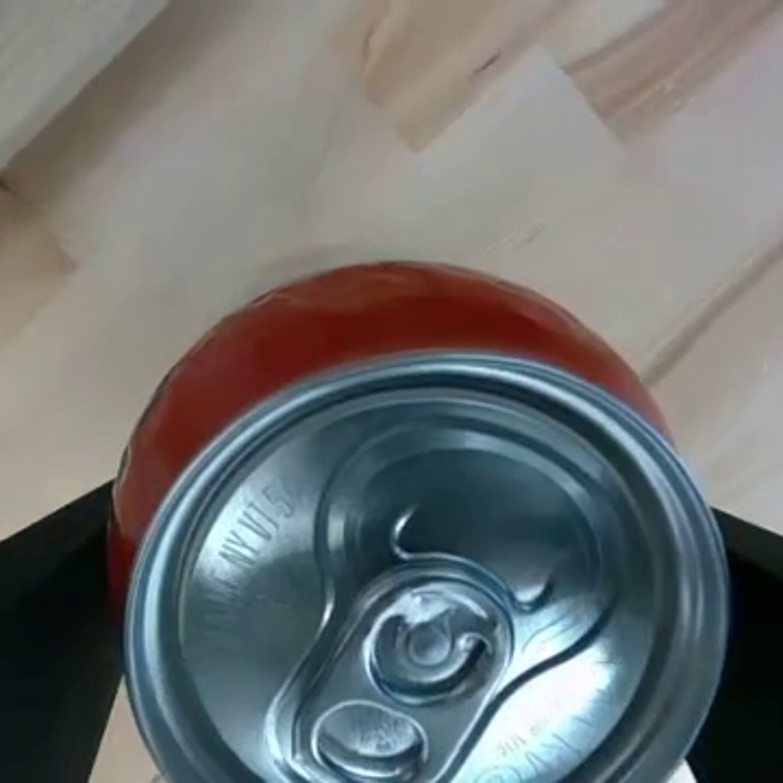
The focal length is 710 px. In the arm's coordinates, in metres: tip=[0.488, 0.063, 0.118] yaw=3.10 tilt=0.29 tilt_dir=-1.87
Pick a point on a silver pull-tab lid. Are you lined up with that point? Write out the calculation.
Silver pull-tab lid: at (418, 570)
Spot straight below the gripper: (385, 512)
Gap right in the image ~ -0.002 m
Gap up in the image ~ 0.003 m
Image right, in the arm's axes = (cos(yaw), sin(yaw)) = (cos(3.10), sin(3.10)) = (-0.999, 0.042)
Image up, in the arm's axes = (-sin(yaw), cos(yaw)) = (-0.042, -0.999)
Move = gap right * image right + gap up * image up = -0.002 * (-0.999, 0.042) + 0.003 * (-0.042, -0.999) = (0.002, -0.003) m
Goal = tip + move = (0.488, 0.063) + (0.002, -0.003) = (0.490, 0.060) m
Length of the move = sqrt(0.002**2 + (-0.003)**2) = 0.004 m
Lined up (within 0.02 m)? 0.004 < 0.02, so yes
